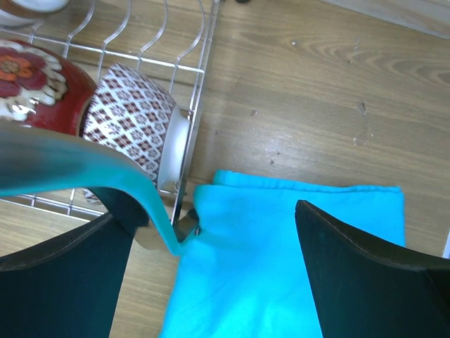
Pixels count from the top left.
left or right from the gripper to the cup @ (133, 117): left
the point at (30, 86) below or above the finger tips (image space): above
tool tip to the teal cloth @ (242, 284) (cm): 16.6
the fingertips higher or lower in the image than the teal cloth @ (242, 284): higher
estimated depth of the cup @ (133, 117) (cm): 18.7
